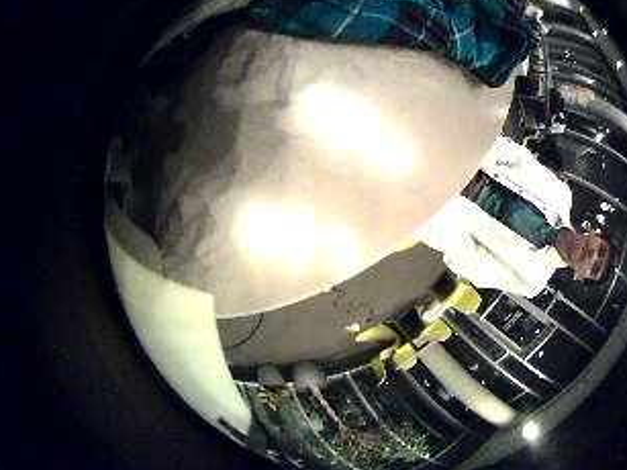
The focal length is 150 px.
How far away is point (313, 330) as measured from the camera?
173.2 cm

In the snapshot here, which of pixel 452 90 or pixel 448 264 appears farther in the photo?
pixel 448 264

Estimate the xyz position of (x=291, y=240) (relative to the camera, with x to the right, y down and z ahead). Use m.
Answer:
(-0.015, 0.003, 0.105)

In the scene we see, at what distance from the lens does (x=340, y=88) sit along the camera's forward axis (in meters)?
0.057

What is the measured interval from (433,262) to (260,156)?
221.5 centimetres

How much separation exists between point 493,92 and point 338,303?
1709 mm

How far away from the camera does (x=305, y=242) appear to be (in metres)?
0.107

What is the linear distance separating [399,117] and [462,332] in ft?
13.724

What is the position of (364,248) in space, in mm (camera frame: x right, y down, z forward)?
(40, 12, 121)

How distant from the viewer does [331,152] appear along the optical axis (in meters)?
0.077

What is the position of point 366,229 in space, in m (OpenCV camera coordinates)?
(0.039, -0.003, 0.112)

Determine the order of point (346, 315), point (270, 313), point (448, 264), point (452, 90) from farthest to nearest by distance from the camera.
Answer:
point (346, 315)
point (270, 313)
point (448, 264)
point (452, 90)

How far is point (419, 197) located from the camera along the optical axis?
0.104 m

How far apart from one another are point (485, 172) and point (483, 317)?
3499 millimetres

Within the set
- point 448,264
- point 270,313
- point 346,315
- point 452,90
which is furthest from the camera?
point 346,315

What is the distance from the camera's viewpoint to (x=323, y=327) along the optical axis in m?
1.750

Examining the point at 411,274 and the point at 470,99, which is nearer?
the point at 470,99

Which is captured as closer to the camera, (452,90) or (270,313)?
(452,90)

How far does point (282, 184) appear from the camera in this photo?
0.276ft

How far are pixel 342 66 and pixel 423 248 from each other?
5.808 ft

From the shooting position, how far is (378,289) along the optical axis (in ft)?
5.123

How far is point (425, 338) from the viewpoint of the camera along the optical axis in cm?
204.4

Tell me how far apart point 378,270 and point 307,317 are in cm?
86.2
